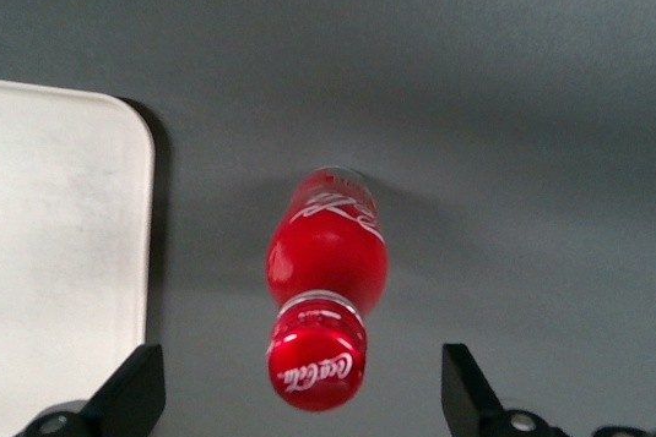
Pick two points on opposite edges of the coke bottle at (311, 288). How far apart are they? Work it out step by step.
Physical span ≈ 4.2 cm
Edge pixels: (270, 288), (381, 288)
Span in the image = 381 - 270 = 111 px
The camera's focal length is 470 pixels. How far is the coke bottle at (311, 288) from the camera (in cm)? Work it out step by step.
Depth = focal length × physical span / span in the image = 470 × 4.2 / 111 = 17.8 cm
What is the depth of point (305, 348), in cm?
12.1
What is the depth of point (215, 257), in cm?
31.2
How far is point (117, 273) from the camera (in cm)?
31.3
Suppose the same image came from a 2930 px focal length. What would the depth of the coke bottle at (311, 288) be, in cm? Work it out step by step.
Depth = focal length × physical span / span in the image = 2930 × 4.2 / 111 = 110.9 cm
